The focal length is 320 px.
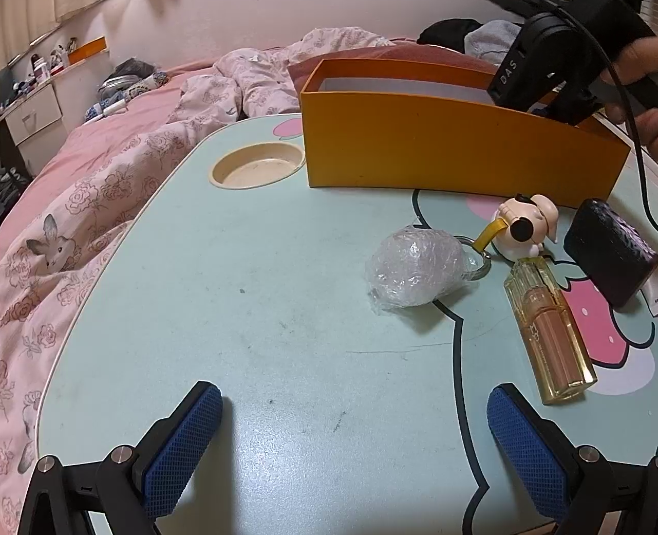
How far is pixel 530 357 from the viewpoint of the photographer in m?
0.112

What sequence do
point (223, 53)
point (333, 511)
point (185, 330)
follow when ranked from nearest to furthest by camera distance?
1. point (333, 511)
2. point (185, 330)
3. point (223, 53)

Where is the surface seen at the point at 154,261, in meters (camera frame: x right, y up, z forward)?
(-0.103, 0.005, 0.167)

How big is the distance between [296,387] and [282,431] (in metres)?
0.018

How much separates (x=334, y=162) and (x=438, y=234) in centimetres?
9.4

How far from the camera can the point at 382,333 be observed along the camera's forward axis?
0.420 ft

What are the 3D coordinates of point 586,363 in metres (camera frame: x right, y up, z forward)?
(0.105, -0.037, 0.093)

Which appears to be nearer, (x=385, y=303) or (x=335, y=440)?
(x=335, y=440)

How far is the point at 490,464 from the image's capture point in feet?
0.282

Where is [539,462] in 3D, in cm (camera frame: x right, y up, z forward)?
(5.6, -5.1, 5.9)

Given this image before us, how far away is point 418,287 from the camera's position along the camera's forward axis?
11.8 cm

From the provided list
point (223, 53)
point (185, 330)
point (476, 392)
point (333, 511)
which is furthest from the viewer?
point (223, 53)

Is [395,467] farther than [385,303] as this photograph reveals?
No

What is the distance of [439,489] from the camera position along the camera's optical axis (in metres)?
0.083

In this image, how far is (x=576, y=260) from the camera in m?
0.151

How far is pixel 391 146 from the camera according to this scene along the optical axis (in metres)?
0.180

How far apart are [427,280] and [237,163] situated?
7.98 inches

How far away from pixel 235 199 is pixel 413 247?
0.132 m

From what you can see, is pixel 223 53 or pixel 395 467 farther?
pixel 223 53

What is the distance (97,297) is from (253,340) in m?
0.110

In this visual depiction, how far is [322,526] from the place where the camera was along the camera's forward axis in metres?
0.077

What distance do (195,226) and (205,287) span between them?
0.177 ft

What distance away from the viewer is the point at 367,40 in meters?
0.735
